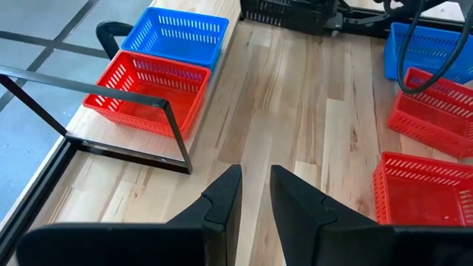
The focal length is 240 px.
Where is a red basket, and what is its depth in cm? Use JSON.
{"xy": [444, 110], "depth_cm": 44.2}
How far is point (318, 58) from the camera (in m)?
0.517
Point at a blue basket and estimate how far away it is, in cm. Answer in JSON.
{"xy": [176, 35], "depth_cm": 46.9}
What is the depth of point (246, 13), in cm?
56.6
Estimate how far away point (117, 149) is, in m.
0.366
